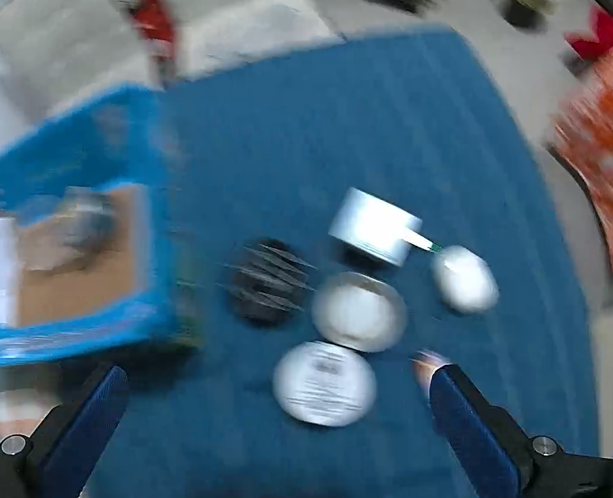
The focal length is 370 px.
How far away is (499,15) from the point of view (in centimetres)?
133.7

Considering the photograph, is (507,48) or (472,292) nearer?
(472,292)

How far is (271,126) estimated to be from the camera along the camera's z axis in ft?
1.30

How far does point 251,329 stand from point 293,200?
134mm

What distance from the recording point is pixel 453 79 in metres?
0.39

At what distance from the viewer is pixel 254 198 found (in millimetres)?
375

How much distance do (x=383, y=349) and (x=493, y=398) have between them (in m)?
0.13

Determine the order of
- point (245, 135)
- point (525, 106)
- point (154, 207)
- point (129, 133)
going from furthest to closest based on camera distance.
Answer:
point (525, 106) → point (245, 135) → point (129, 133) → point (154, 207)

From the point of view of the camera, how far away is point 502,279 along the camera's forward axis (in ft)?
1.07

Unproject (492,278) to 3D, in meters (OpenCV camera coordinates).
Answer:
(0.184, 0.028, 0.329)

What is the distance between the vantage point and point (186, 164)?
0.40 metres

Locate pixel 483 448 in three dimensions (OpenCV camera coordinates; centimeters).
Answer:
(4.4, 4.7, 7.2)

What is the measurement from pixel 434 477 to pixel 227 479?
202 millimetres

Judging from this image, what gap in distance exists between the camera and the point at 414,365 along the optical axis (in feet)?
1.04

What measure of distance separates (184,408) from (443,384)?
301 mm

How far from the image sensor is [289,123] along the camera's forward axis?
396mm

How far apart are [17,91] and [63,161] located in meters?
1.12

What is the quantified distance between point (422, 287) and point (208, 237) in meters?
0.22

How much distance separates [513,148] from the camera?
362 mm

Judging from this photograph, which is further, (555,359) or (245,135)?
(245,135)

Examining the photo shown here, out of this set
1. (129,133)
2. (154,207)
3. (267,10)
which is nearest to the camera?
(154,207)

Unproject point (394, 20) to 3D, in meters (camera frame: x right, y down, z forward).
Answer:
(0.402, -1.011, 1.368)

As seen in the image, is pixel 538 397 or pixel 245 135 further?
pixel 245 135
